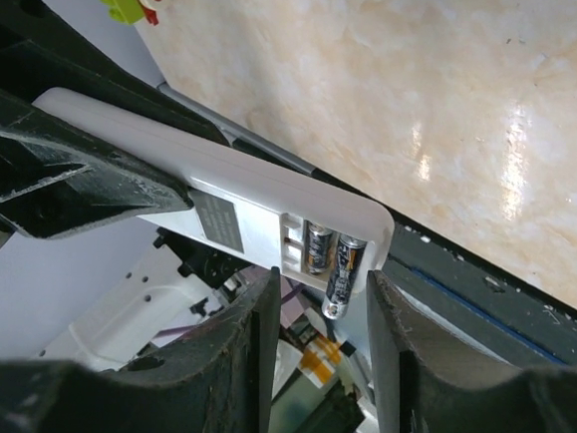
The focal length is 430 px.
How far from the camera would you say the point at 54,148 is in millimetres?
141

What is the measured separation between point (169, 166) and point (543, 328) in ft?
0.974

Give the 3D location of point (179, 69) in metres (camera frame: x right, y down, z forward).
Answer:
(-0.133, -0.183, 0.552)

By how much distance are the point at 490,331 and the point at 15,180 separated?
1.163 feet

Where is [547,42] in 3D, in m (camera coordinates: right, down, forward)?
(0.107, -0.072, 0.166)

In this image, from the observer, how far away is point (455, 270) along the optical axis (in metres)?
0.349

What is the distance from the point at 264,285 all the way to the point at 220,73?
38.3cm

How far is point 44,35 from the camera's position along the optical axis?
0.506 feet

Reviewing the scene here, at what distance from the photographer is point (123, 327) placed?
42.3 cm

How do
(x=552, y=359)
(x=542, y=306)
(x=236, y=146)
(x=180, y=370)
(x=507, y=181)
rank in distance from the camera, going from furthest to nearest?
(x=236, y=146) > (x=552, y=359) > (x=542, y=306) > (x=507, y=181) > (x=180, y=370)

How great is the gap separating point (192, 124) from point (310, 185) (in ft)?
0.154

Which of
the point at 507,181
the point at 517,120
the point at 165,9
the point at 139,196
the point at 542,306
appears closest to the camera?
the point at 139,196

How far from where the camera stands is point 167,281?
42.5cm

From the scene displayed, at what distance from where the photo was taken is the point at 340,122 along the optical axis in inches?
13.34

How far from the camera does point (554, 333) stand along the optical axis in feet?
0.970

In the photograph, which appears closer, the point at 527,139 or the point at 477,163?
the point at 527,139

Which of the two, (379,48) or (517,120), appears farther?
(379,48)

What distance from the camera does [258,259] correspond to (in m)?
0.170

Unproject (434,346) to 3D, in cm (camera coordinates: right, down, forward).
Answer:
(2.8, 2.5, 7.9)

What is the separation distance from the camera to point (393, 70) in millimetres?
250

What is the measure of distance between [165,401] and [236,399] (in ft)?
0.105

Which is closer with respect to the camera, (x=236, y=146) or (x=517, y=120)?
(x=517, y=120)

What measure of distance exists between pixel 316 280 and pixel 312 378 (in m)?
4.005
